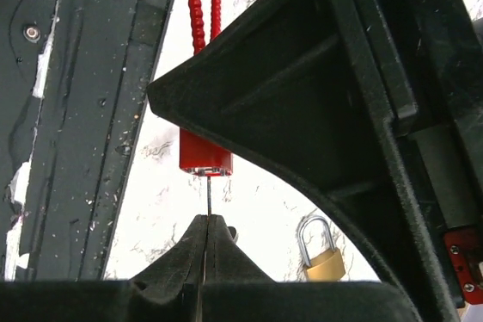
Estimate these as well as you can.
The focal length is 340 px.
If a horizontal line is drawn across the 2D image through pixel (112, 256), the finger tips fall above it.
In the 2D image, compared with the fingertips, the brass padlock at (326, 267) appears lower.
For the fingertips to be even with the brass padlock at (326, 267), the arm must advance 118 millimetres.
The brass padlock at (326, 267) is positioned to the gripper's right.
